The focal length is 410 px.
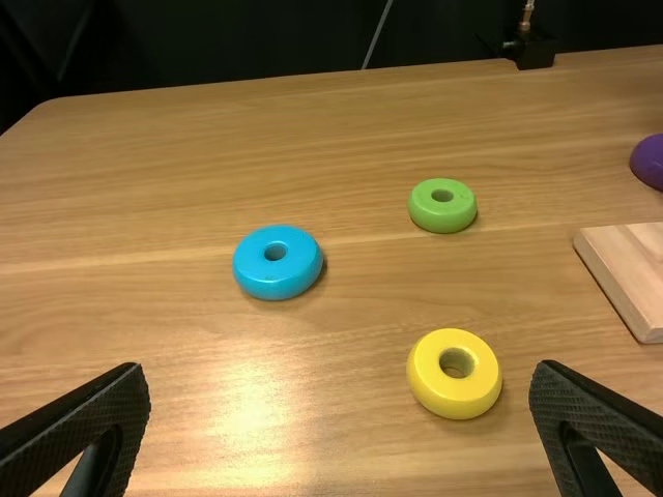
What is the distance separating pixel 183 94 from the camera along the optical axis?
0.549 m

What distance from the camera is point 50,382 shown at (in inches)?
9.42

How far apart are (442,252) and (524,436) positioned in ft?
0.439

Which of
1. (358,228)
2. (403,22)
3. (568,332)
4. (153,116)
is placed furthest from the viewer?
(403,22)

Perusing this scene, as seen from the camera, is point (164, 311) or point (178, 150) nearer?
point (164, 311)

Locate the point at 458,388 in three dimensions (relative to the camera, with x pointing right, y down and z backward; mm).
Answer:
(61, 70, -198)

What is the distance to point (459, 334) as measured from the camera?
0.221 meters

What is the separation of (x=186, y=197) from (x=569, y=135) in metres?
0.378

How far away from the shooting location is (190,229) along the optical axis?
337 mm

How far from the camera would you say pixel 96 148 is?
0.454 metres

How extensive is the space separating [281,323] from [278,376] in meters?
0.037

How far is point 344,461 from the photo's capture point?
0.643 feet

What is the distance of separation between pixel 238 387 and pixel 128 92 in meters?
0.512

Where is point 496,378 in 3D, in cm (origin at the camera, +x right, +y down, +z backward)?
(8.1, 6.6, -20.1)

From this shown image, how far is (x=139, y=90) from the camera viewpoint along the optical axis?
1.884ft

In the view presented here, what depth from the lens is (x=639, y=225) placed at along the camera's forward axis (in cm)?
27.3

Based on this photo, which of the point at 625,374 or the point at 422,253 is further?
the point at 422,253

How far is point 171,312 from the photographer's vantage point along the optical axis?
27.3 centimetres

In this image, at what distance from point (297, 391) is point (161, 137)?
364 mm

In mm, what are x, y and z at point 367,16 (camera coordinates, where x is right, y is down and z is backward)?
(46, -327, -570)

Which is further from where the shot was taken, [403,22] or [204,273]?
[403,22]

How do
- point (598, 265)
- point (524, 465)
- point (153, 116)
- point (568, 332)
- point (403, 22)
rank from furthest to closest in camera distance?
point (403, 22) → point (153, 116) → point (598, 265) → point (568, 332) → point (524, 465)

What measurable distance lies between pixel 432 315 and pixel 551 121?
11.64 inches
